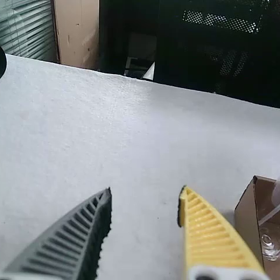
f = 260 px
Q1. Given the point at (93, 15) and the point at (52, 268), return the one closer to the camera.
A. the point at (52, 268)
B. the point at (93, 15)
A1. A. the point at (52, 268)

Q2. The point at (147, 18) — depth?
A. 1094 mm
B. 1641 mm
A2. B. 1641 mm

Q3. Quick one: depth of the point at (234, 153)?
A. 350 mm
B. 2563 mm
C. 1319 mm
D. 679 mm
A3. A. 350 mm

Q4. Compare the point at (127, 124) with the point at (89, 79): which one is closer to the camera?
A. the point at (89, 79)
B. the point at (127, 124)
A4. B. the point at (127, 124)

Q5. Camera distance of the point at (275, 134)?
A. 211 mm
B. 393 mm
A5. B. 393 mm

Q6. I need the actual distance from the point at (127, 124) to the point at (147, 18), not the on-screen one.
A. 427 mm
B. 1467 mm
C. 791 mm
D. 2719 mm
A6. B. 1467 mm

